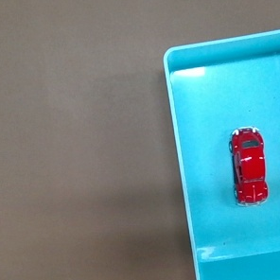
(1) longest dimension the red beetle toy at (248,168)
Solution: 110 mm.
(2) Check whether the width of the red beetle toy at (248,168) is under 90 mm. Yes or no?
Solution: Yes.
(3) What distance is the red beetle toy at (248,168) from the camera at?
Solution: 512 mm.
